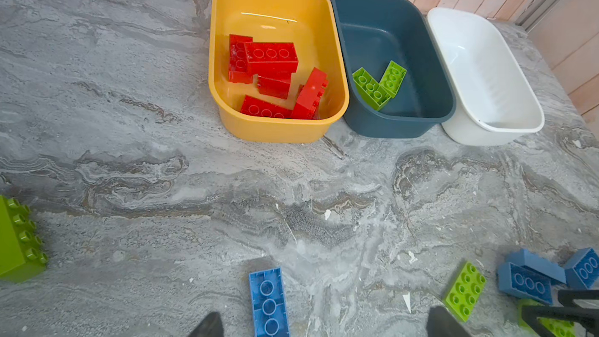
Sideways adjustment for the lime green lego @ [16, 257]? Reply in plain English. It's 9.7 inches to the left.
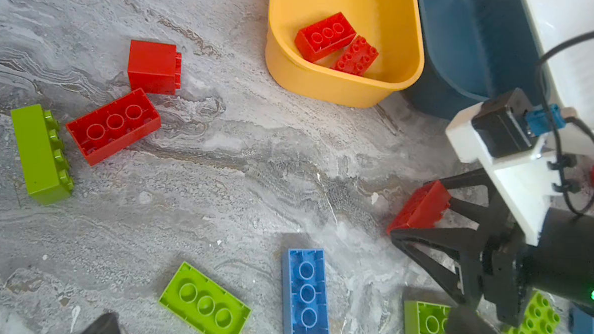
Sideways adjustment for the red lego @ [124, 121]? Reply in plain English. It's 5.2 inches to the left.
